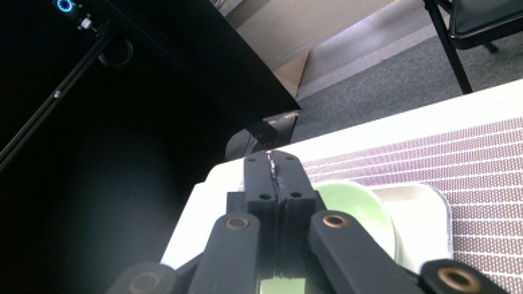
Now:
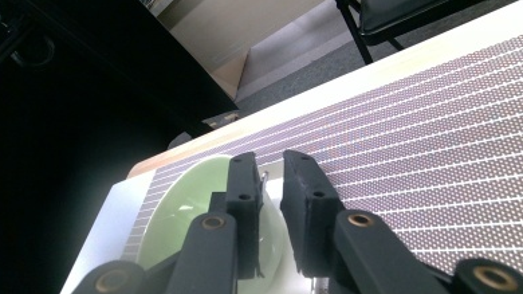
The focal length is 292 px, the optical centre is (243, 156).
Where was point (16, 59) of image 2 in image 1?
[102, 61]
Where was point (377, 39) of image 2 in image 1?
[470, 43]
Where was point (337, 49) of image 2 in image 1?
[411, 47]
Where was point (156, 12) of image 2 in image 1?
[224, 12]
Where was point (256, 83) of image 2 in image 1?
[318, 83]
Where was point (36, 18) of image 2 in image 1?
[120, 22]
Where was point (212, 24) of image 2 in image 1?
[278, 23]
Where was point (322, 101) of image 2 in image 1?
[431, 126]
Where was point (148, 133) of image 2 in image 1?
[210, 129]
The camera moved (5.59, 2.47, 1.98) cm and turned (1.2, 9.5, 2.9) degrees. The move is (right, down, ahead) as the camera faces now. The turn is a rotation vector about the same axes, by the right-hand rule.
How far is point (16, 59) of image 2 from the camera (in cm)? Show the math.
Same point in image 1: (102, 61)
Lens distortion: small
With the camera's turn undone = (102, 61) rotated by (-1.2, -9.5, -2.9) degrees = (33, 67)
Disparity in x = 33 - 16 = 17 px
Pixels from centre = 33 - 243 = -210 px
Depth = (focal length · move right - pixels from centre · move ahead) / disparity = (292 · 5.59 - (-210) · 1.98) / 17 = (1632.28 - (-415.8)) / 17 = 2048.08 / 17 = 120.5 cm
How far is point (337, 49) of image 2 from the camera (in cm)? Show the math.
Same point in image 1: (411, 47)
Lens distortion: small
With the camera's turn undone = (411, 47) rotated by (-1.2, -9.5, -2.9) degrees = (346, 55)
Disparity in x = 346 - 337 = 9 px, too small to triangulate
Depth by eye ≈ 143.4 cm
